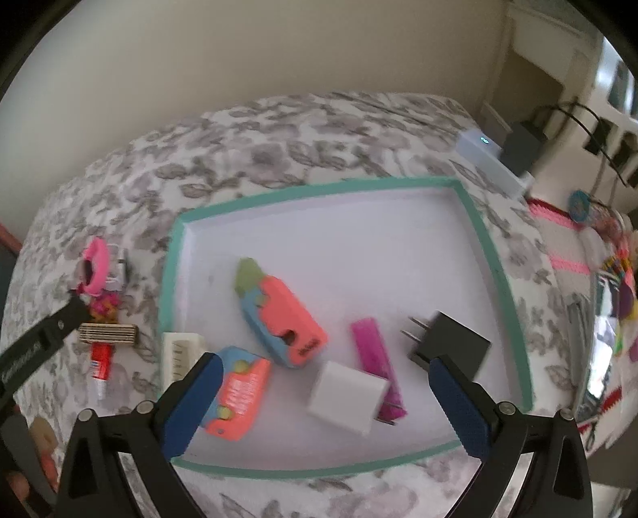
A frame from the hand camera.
**Question:** What distance is the smaller coral toy from the camera at (cm)? A rough figure will do. Tell me briefly.
**Answer:** Roughly 15 cm.

**Question:** Point to a white block.
**Answer:** (180, 353)

